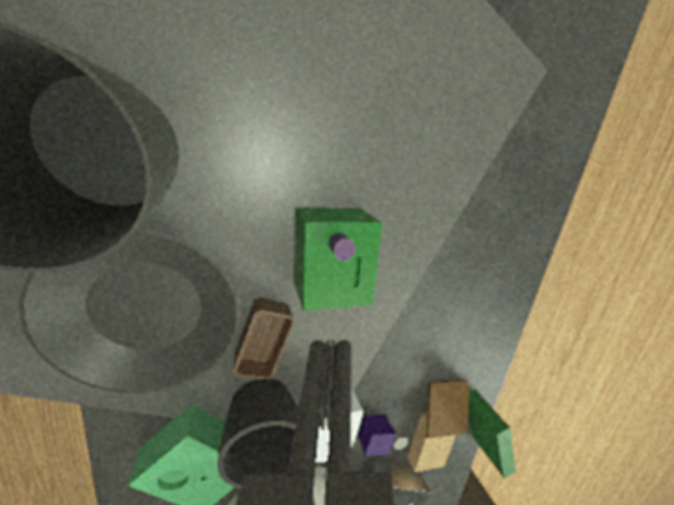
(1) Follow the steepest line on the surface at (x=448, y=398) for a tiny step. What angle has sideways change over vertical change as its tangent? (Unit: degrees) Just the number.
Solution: 67
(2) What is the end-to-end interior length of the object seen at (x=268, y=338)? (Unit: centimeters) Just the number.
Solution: 7
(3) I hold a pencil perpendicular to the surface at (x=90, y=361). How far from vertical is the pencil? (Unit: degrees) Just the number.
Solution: 32
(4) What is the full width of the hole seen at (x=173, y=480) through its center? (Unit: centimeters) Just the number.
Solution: 3
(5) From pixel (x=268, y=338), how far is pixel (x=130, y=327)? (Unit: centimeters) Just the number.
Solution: 12
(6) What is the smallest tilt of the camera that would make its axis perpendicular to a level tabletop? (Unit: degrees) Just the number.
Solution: 25
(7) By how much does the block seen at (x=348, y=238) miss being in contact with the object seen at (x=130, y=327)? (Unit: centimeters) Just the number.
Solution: 5
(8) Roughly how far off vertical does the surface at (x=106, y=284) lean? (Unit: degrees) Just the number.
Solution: 89
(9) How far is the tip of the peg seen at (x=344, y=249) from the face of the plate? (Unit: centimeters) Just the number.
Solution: 2
